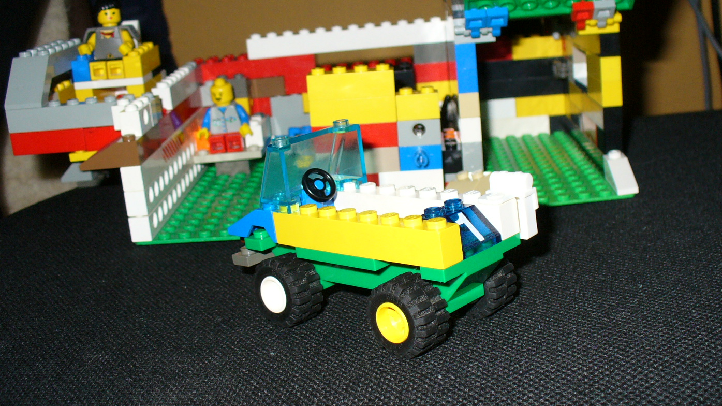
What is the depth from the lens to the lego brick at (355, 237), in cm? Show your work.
Edge pixels: (276, 237), (461, 245)
Physical size across the line of sight ≈ 5.0 cm
Size in pixels = √((461 - 276)² + (245 - 237)²) = 185 px
Focal length ≈ 880 px
Depth = focal length × physical size / size in pixels = 880 × 5.0 / 185 = 23.8 cm
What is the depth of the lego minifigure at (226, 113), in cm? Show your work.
Edge pixels: (222, 76), (222, 152)
Physical size across the line of sight ≈ 3.6 cm
Size in pixels = 152 - 76 = 76 px
Depth = focal length × physical size / size in pixels = 880 × 3.6 / 76 = 41.7 cm
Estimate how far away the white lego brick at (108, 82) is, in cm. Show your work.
Edge pixels: (74, 87), (152, 77)
Physical size across the line of sight ≈ 3.6 cm
Size in pixels = √((152 - 74)² + (87 - 77)²) = 79 px
Depth = focal length × physical size / size in pixels = 880 × 3.6 / 79 = 40.1 cm
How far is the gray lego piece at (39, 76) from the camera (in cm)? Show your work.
Edge pixels: (58, 40), (8, 110)
Physical size across the line of sight ≈ 3.8 cm
Size in pixels = √((58 - 8)² + (110 - 40)²) = 86 px
Depth = focal length × physical size / size in pixels = 880 × 3.8 / 86 = 38.9 cm
